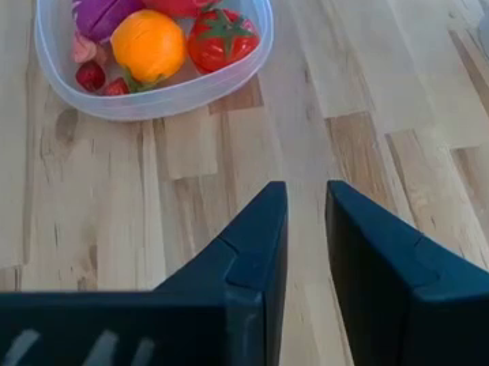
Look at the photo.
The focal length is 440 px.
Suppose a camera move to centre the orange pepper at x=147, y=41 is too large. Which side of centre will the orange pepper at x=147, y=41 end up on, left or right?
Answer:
right
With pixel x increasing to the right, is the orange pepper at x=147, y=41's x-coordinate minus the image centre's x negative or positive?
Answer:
negative
